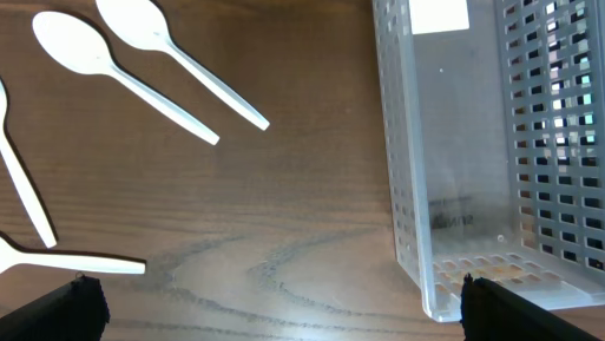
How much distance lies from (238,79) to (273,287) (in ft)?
0.570

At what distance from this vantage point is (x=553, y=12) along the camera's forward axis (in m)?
0.271

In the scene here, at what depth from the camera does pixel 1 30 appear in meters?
0.290

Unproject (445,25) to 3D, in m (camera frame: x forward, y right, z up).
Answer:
(0.324, 0.119, 0.121)

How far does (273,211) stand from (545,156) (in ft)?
0.693

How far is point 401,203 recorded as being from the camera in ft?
0.953

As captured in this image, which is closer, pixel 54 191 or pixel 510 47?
pixel 54 191

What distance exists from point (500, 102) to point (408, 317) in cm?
19.8

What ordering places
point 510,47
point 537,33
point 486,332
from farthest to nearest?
point 510,47
point 537,33
point 486,332

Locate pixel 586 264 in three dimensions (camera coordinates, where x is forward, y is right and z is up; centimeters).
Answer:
(26.7, 18.9, -6.3)

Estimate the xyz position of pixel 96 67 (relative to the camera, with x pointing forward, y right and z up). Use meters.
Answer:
(0.296, -0.166, 0.083)

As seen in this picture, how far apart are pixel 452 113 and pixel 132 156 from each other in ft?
0.877

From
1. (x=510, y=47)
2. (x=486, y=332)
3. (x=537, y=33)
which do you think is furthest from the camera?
(x=510, y=47)

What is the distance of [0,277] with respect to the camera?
297 mm

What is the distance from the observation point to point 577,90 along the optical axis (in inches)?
10.24

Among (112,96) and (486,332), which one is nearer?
(486,332)

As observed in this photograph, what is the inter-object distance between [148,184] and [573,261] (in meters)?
0.321

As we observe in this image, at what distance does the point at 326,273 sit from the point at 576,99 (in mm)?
218

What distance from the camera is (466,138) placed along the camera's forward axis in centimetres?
33.0

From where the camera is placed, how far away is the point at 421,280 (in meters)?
0.244

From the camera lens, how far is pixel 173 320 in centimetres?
31.2

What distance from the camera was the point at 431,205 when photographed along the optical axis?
0.330 meters

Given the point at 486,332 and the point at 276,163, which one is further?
the point at 276,163
